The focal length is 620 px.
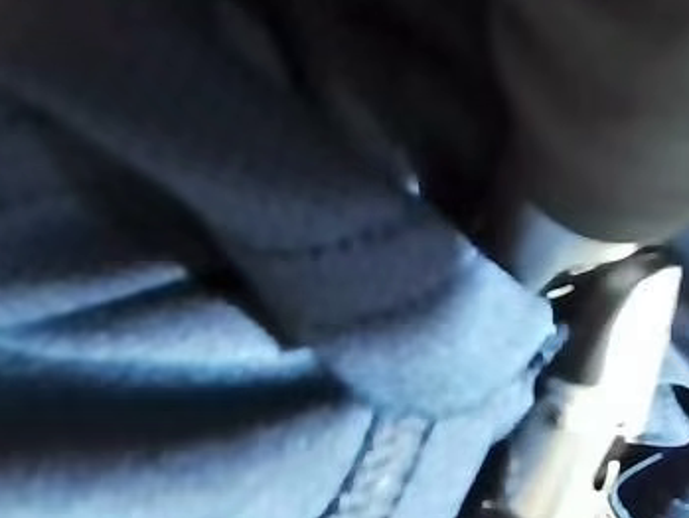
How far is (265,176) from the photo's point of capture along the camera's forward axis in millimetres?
80

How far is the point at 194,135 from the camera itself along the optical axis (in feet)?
0.253

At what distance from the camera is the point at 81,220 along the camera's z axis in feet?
0.261

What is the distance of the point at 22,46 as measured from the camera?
0.224ft

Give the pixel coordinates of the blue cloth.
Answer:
[18,350]

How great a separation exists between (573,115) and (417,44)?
0.022 meters

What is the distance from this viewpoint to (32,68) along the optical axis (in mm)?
68

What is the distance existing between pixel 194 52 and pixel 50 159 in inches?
0.84

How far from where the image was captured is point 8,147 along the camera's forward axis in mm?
70

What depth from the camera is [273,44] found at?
8.0cm

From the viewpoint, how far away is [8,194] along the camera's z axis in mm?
72

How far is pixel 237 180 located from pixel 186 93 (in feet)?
0.039

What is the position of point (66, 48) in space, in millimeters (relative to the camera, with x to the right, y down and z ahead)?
(-30, -23, 70)

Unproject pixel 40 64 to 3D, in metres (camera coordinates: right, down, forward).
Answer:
(-0.033, -0.021, 0.069)
